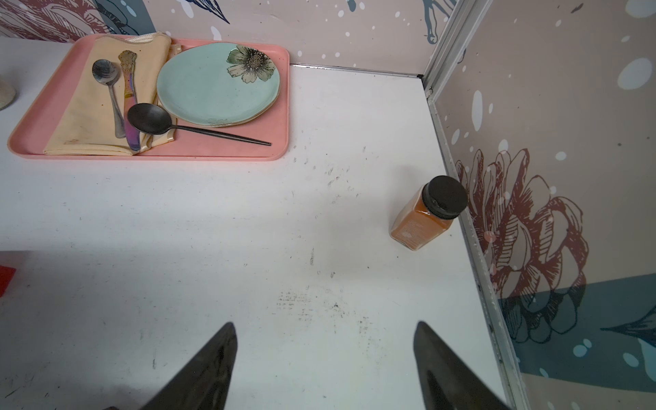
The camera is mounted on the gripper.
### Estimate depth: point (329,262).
30.0 cm.

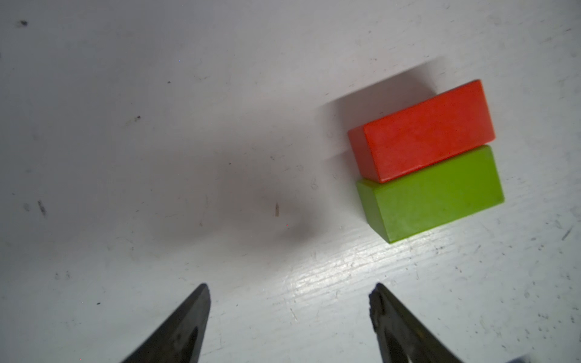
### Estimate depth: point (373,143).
10.0 cm.

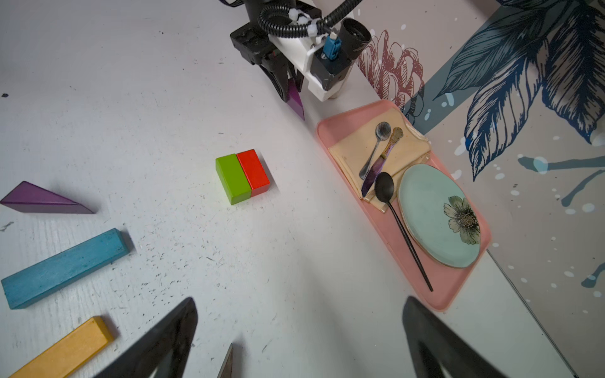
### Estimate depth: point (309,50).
21.5 cm.

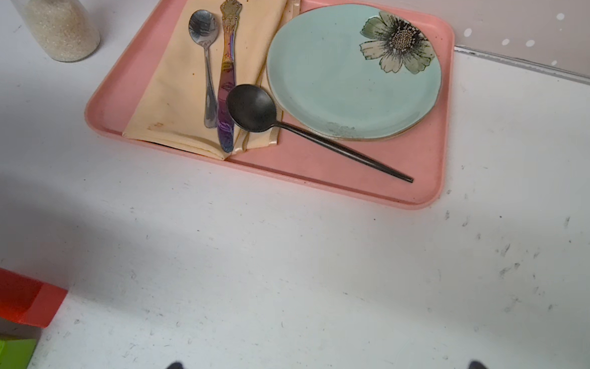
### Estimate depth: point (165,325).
28.9 cm.

